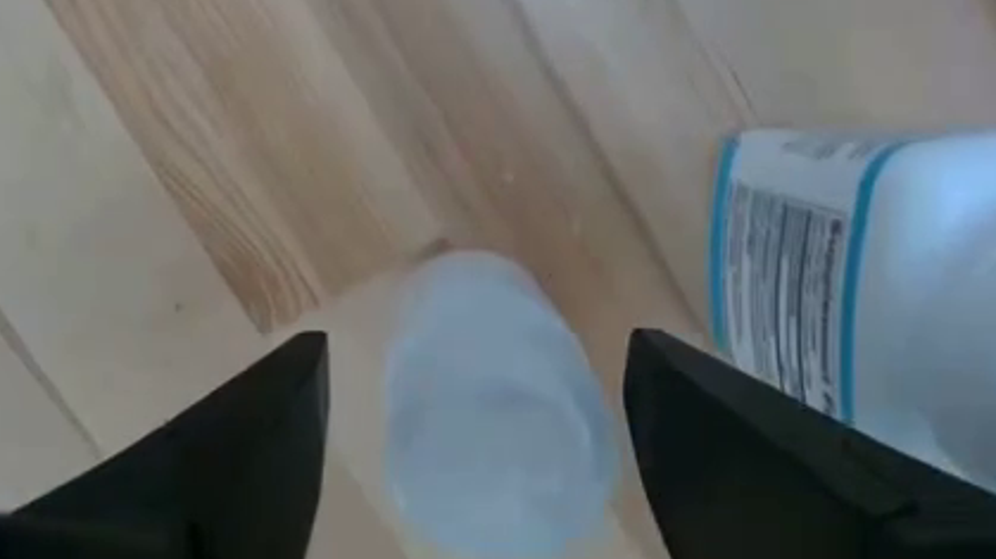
- To move the small pale bottle seen at (x=488, y=405) onto the spot of the larger white bottle seen at (x=959, y=310) by the shortest path, which way does it go in the image, left or right?
- right
- If the camera swivels sideways, in which direction, right or left, does the larger white bottle seen at (x=959, y=310) get centred before it is lost?
- right
